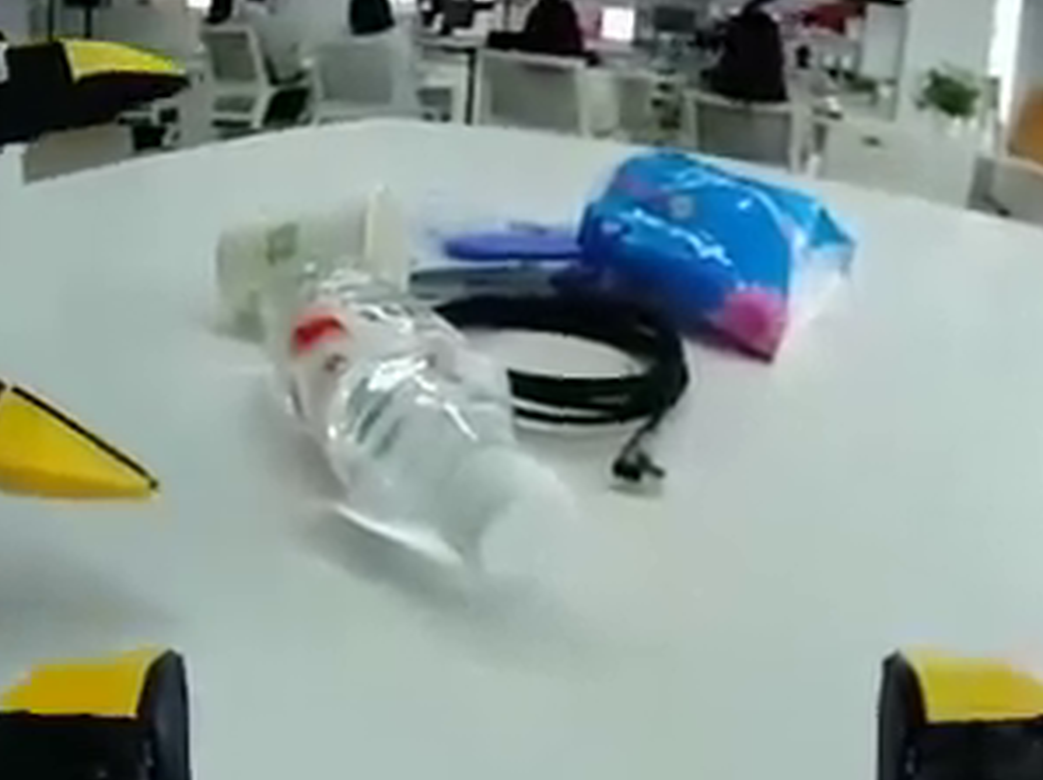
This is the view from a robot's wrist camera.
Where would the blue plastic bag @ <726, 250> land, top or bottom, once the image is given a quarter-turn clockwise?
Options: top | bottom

bottom

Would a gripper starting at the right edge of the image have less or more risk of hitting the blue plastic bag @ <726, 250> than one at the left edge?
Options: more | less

more

